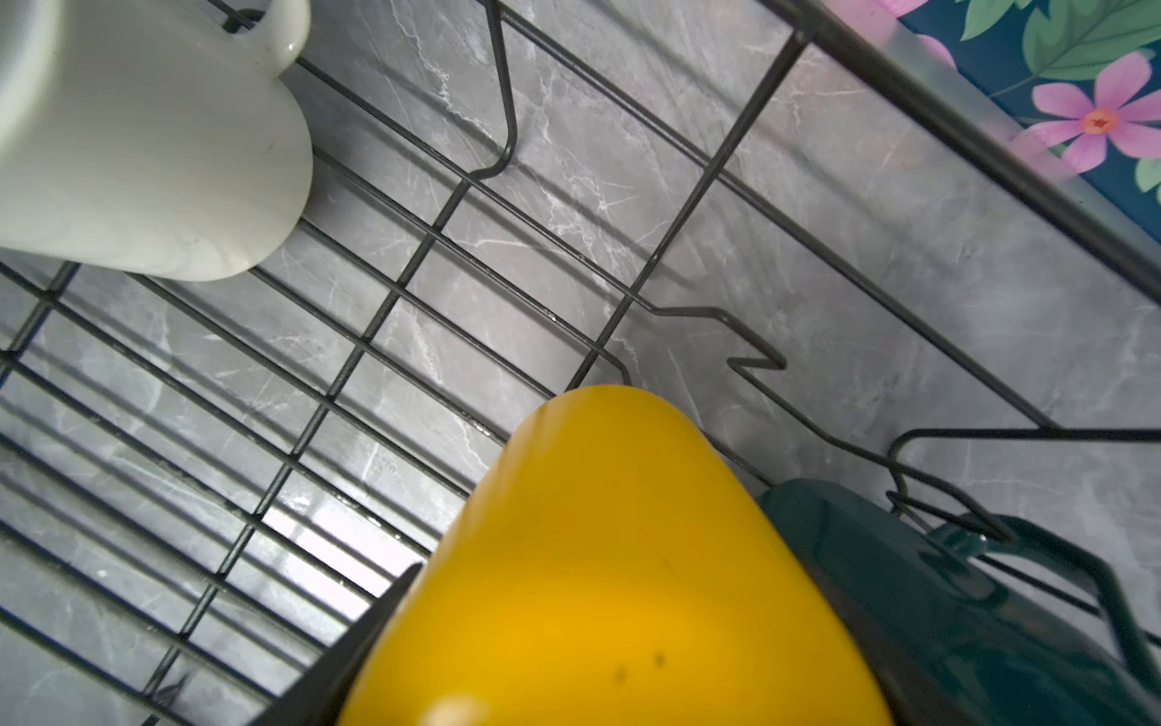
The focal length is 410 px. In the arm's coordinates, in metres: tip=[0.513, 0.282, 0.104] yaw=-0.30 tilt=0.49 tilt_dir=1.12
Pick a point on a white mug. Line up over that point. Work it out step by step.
White mug: at (155, 137)
Going straight down, the gripper lands at: (585, 483)
Gap right in the image ≈ -0.117 m
Gap up in the image ≈ 0.102 m
Image right, in the arm's axes = (cos(yaw), sin(yaw)) = (cos(-0.30), sin(-0.30)) = (0.955, -0.296)
Image up, in the arm's axes = (-sin(yaw), cos(yaw)) = (0.296, 0.955)
Move = gap right × image right + gap up × image up = -0.117 × (0.955, -0.296) + 0.102 × (0.296, 0.955) = (-0.082, 0.132) m
Target = tip + move = (0.513, 0.282) + (-0.082, 0.132) = (0.431, 0.414) m
Distance to move = √((-0.082)² + 0.132²) = 0.155 m
Lined up before moving (within 0.02 m)? 0.155 ≥ 0.02, so no
